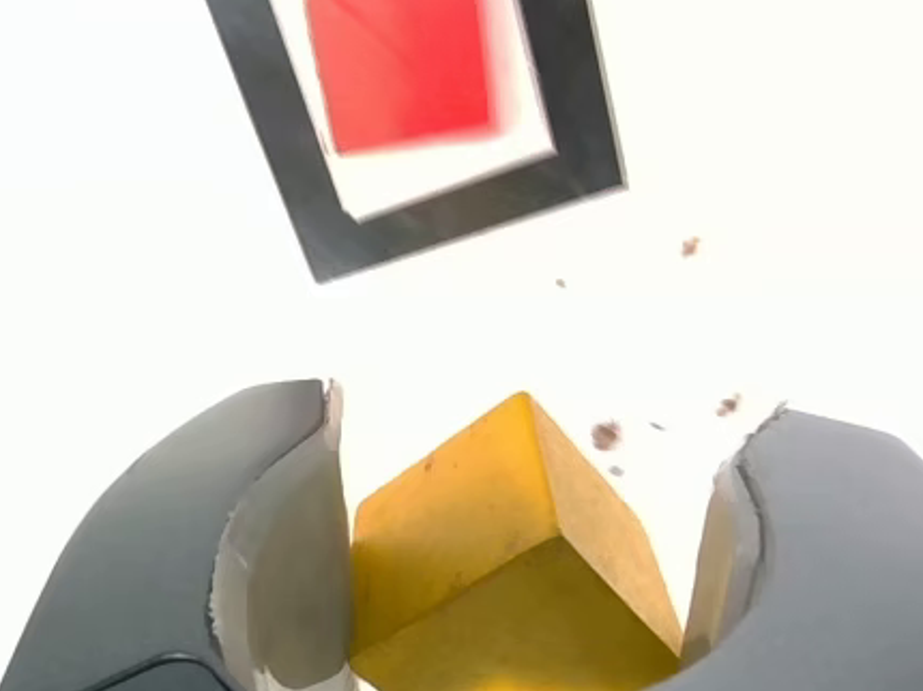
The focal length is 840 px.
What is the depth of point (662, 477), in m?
0.285
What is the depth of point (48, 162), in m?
0.253
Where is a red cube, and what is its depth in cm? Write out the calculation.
Position in the image: (400, 39)
Endpoints: (318, 64), (484, 40)
Span in the image = √((484 − 318)² + (64 − 40)²) = 168 px
Real span ≈ 4.5 cm
Distance = focal length × real span / span in the image = 840 × 4.5 / 168 = 22.5 cm
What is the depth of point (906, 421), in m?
0.267
